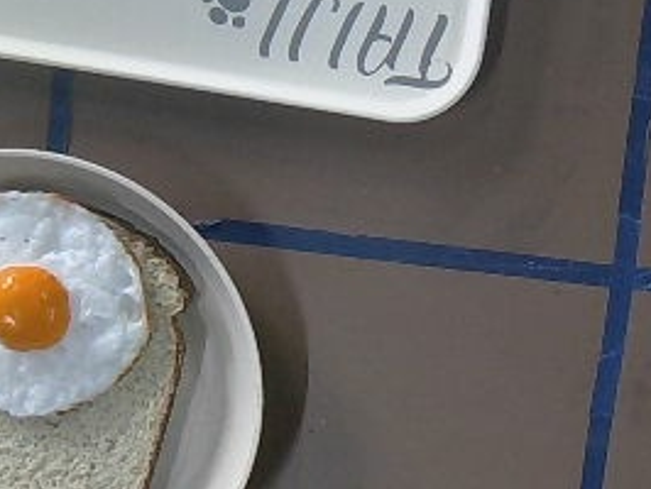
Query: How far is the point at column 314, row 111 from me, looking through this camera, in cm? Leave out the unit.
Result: 49.3
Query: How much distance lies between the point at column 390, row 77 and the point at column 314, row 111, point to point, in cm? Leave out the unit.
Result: 3.5
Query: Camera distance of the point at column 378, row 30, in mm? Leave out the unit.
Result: 486
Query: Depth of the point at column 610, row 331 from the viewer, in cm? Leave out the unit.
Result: 48.0
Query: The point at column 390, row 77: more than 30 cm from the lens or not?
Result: yes
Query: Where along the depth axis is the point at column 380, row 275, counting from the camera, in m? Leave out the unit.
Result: 0.494
